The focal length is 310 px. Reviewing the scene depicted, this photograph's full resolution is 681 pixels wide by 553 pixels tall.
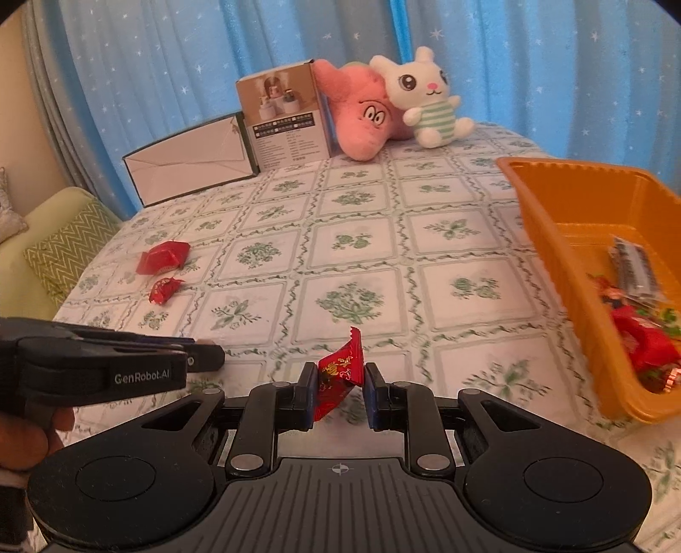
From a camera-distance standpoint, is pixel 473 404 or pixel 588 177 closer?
pixel 473 404

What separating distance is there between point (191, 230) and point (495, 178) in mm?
426

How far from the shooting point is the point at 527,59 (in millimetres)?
499

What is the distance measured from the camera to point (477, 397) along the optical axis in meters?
0.082

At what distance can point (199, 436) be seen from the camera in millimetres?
66

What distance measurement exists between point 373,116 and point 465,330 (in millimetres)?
427

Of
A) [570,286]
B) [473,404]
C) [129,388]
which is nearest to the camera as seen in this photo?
[473,404]

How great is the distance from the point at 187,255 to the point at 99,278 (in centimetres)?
17.8

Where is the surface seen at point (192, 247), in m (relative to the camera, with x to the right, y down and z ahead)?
(-0.191, -0.061, 0.383)

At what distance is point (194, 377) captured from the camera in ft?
0.734

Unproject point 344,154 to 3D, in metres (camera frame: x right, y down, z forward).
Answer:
(0.009, -0.253, 0.540)

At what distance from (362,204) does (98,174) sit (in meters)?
1.386

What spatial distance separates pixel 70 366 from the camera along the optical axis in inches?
3.07

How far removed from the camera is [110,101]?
0.835m

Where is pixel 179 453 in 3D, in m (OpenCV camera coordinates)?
(-0.034, 0.034, 0.056)

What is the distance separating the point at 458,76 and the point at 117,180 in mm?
1368

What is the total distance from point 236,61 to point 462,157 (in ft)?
2.327

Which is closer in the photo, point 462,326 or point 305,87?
point 462,326

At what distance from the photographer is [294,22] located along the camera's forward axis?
0.578 metres

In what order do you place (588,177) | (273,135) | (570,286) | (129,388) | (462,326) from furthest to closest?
(273,135) > (588,177) > (462,326) > (570,286) > (129,388)

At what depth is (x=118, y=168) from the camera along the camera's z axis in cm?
105.3

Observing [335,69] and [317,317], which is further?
[335,69]

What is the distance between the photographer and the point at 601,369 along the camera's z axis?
12.9 centimetres
